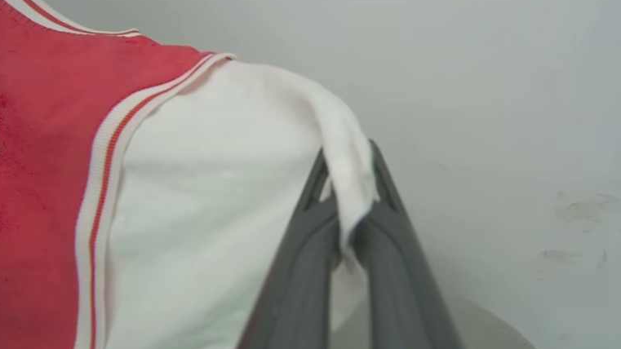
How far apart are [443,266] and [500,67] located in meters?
0.35

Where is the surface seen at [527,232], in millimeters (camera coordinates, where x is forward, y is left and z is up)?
(560, -313, -85)

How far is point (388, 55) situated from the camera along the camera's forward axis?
1.558 feet

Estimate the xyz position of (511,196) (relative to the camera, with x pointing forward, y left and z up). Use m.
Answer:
(0.533, -0.276, -0.031)

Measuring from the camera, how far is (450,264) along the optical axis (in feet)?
2.11

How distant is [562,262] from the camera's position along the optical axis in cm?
57.0

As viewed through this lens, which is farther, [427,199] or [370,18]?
[427,199]

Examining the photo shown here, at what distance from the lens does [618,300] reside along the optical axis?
575 millimetres

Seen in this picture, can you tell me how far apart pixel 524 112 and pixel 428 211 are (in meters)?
0.21

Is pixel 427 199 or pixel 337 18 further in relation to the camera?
pixel 427 199

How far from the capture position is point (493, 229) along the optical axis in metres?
0.58

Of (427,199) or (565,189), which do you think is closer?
(565,189)

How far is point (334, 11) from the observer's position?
1.520 ft

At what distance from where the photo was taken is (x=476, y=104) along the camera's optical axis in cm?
47.4

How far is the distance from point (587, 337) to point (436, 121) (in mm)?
472

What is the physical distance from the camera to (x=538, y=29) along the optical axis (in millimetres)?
399

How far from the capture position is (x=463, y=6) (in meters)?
0.41

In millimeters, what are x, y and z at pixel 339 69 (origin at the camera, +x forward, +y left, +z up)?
(507, -38, 137)

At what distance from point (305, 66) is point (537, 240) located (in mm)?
416

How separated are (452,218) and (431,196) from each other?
0.05 meters

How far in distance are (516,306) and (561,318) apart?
0.07 meters
